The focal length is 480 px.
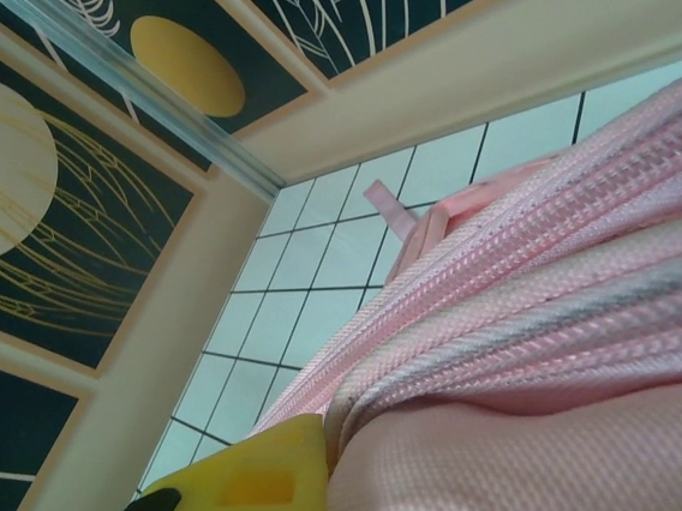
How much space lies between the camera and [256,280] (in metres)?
0.700

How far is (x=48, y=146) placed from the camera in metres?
0.640

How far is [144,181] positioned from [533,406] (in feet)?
2.417

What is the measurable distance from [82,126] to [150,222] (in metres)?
0.163

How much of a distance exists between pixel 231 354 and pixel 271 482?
0.592m

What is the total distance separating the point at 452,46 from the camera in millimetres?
491

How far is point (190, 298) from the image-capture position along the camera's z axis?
2.430ft

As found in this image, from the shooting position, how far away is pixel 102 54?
2.219 feet

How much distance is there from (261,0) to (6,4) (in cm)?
36.8

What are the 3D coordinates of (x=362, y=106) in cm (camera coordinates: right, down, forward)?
(2.7, -19.3, 61.5)

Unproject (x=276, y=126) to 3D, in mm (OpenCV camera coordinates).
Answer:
(-97, -195, 717)

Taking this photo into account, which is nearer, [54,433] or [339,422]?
[339,422]

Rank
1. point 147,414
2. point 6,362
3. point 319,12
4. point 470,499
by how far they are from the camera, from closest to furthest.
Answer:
point 470,499
point 319,12
point 6,362
point 147,414

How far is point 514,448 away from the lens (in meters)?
0.065

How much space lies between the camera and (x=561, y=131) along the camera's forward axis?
43.4 cm

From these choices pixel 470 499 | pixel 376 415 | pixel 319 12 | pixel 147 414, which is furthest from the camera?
pixel 147 414

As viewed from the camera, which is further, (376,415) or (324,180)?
(324,180)

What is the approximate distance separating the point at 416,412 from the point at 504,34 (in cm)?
47.0

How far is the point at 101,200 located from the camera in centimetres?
67.9

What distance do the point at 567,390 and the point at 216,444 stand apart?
550 millimetres

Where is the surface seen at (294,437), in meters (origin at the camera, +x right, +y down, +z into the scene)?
(-0.008, 0.031, 0.079)

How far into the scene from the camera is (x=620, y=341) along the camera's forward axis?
0.237 ft

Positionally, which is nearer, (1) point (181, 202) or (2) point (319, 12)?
(2) point (319, 12)
